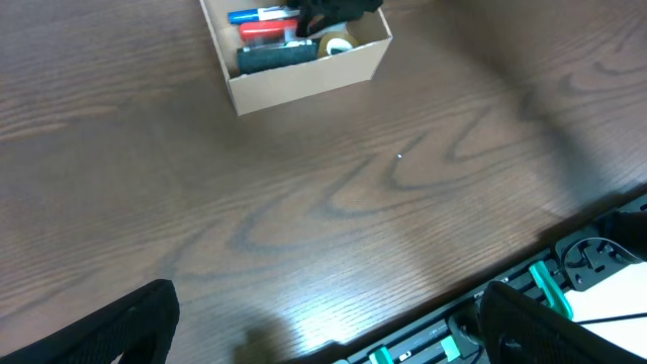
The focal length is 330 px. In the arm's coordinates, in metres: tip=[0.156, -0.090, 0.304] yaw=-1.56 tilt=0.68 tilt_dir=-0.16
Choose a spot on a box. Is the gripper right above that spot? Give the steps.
Box: at (270, 87)
Going straight down, the gripper lands at: (288, 264)
Offset right in the image: about -0.030 m
Offset up in the image: about 0.199 m
Image right, in the arm's axes = (cos(yaw), sin(yaw)) = (cos(-1.56), sin(-1.56)) = (0.011, -1.000)
Image up, in the arm's axes = (-sin(yaw), cos(yaw)) = (1.000, 0.011)
Move = offset right * image right + offset up * image up = -0.030 * (0.011, -1.000) + 0.199 * (1.000, 0.011) = (0.199, 0.032) m
Target = tip + move = (0.156, -0.090) + (0.199, 0.032) = (0.355, -0.058) m
Length of the move = sqrt(0.199^2 + 0.032^2) = 0.202 m
Lined up (within 0.02 m)? 0.202 >= 0.02, so no
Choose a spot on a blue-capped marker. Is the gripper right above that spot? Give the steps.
Blue-capped marker: at (264, 16)
Going straight down, the gripper lands at: (288, 264)
Offset right in the image: about -0.044 m
Offset up in the image: about 0.316 m
Image right, in the arm's axes = (cos(yaw), sin(yaw)) = (cos(-1.56), sin(-1.56)) = (0.011, -1.000)
Image up, in the arm's axes = (-sin(yaw), cos(yaw)) = (1.000, 0.011)
Move = offset right * image right + offset up * image up = -0.044 * (0.011, -1.000) + 0.316 * (1.000, 0.011) = (0.316, 0.047) m
Target = tip + move = (0.156, -0.090) + (0.316, 0.047) = (0.472, -0.043) m
Length of the move = sqrt(0.316^2 + 0.047^2) = 0.319 m
Lined up (within 0.02 m)? 0.319 >= 0.02, so no
